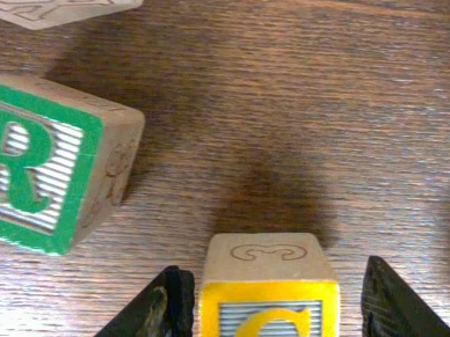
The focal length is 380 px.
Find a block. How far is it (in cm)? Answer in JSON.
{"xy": [269, 301], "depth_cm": 7.6}
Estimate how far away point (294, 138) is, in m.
0.105
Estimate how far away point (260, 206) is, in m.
0.107
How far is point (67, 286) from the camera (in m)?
0.108
